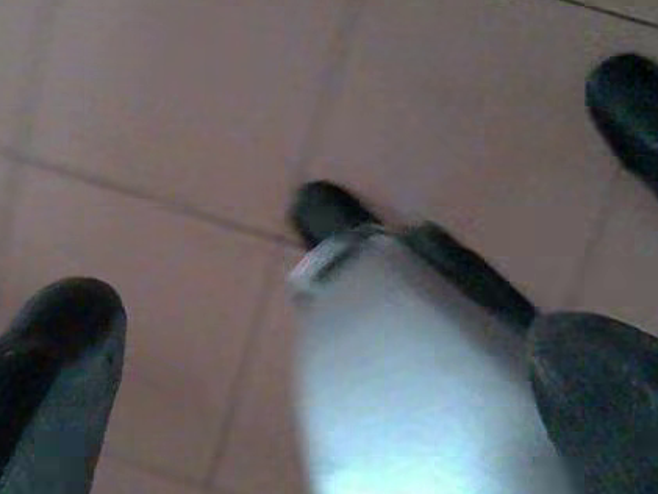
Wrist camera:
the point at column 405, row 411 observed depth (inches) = 6
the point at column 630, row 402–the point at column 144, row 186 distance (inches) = 25
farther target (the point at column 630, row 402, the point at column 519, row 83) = point at column 519, row 83
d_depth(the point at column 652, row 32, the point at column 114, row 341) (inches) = 20
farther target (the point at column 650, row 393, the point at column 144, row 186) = point at column 144, row 186
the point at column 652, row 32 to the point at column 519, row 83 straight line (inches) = 5
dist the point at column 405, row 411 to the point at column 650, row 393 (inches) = 3
